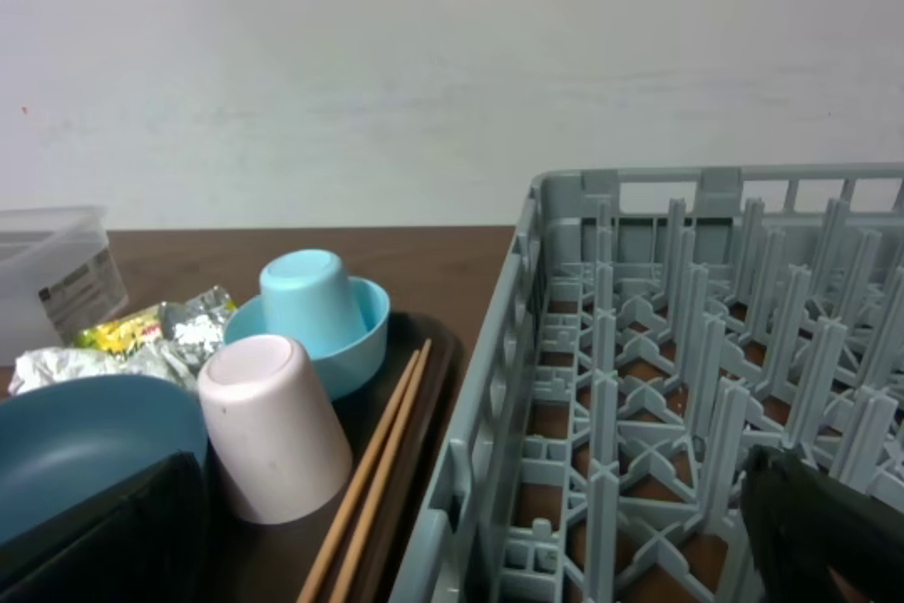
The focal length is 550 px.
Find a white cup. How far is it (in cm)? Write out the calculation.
Location: (278, 441)
Edge pixels: (244, 338), (303, 515)
Apparent size = √((303 - 244)² + (515 - 338)²) = 187 px
Physical size ≈ 9.9 cm
Depth = focal length · physical size / apparent size = 550 · 9.9 / 187 = 29.1 cm
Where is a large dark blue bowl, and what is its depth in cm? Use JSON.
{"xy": [29, 454], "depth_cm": 33.3}
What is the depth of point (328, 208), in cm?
65.1
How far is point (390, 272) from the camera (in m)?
0.541
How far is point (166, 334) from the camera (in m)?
0.417
